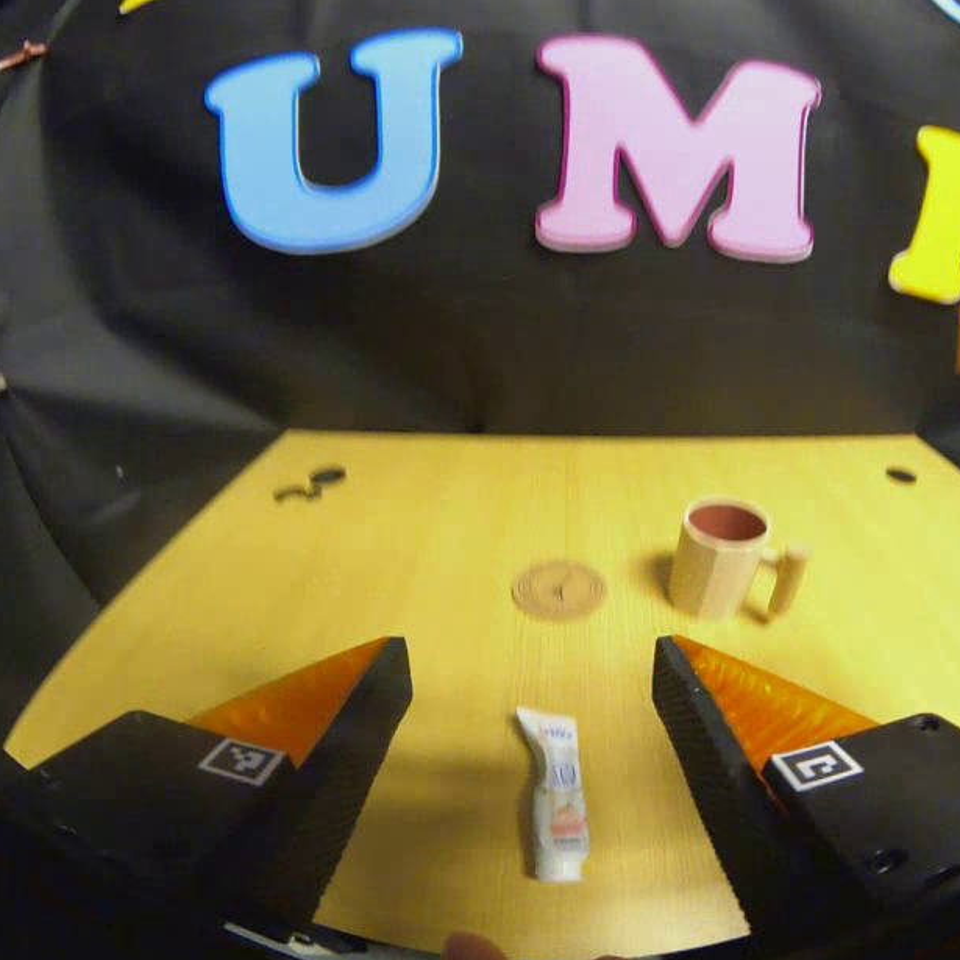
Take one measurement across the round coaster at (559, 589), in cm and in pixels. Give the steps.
Real size ≈ 8.6 cm
Edge pixels: (515, 585), (603, 596)
Size in the image = √((603 − 515)² + (596 − 585)²) = 89 px
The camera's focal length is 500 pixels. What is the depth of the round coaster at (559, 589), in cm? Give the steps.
Depth = focal length × real size / size in the image = 500 × 8.6 / 89 = 48.3 cm
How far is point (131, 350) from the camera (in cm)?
54.8
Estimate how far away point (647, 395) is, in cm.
67.8
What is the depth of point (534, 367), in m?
0.655
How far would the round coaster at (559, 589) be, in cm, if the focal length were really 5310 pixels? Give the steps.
Depth = focal length × real size / size in the image = 5310 × 8.6 / 89 = 513.1 cm
